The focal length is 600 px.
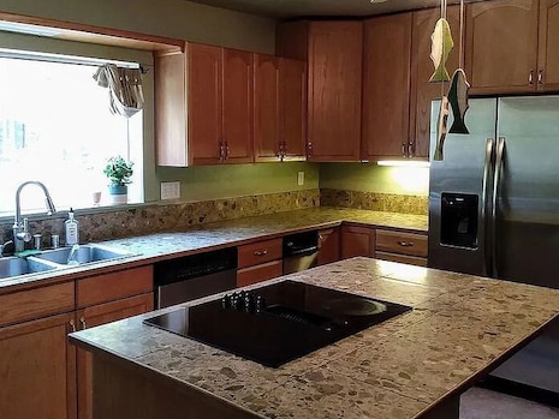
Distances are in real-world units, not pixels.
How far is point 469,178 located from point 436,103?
50 cm

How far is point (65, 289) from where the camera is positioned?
2.64 m

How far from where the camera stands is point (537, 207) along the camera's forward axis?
3.37m

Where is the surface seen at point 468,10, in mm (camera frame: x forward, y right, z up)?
(3879, 1209, 1282)

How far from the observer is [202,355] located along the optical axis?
5.23 ft

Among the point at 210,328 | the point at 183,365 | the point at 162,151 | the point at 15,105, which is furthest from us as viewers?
the point at 162,151

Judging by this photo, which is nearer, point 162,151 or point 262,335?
point 262,335

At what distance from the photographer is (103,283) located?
279cm

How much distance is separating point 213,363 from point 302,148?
117 inches

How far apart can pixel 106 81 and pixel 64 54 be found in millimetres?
292

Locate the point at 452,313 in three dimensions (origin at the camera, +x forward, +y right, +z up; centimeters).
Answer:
(201, 56, -34)

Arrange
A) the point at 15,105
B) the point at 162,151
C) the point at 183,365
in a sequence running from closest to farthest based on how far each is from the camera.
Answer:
the point at 183,365 → the point at 15,105 → the point at 162,151

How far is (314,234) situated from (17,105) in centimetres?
200

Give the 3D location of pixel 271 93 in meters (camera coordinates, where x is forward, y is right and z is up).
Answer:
(4.06, -0.06, 0.80)

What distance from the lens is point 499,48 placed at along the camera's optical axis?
148 inches

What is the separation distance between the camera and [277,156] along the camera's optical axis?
4175 millimetres

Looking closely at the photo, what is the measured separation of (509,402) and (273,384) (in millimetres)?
2521

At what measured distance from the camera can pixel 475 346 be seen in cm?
171

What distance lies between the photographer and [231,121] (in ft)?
12.5

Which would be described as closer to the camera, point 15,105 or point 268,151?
point 15,105

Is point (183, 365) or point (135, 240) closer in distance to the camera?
point (183, 365)

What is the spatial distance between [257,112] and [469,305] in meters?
2.25

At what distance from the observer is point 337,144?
4405mm
